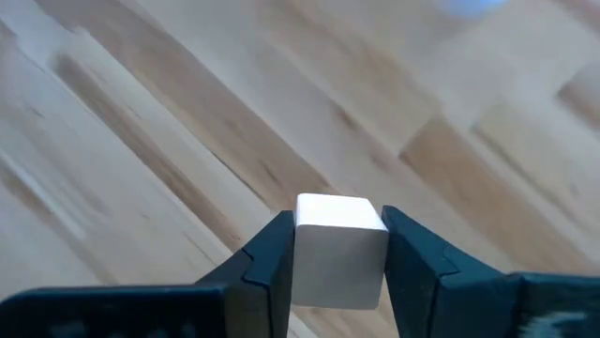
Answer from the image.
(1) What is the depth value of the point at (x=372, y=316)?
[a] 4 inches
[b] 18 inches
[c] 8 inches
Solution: c
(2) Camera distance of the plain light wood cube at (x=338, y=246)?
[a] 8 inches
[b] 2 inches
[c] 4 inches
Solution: c
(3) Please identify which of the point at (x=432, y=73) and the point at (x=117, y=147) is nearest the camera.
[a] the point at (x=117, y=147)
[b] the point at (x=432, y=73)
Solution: b
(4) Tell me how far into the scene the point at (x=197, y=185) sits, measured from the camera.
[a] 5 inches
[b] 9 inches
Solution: b
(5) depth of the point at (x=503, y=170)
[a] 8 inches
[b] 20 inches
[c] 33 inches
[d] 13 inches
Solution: a
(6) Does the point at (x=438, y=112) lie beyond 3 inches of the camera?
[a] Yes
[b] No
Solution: a
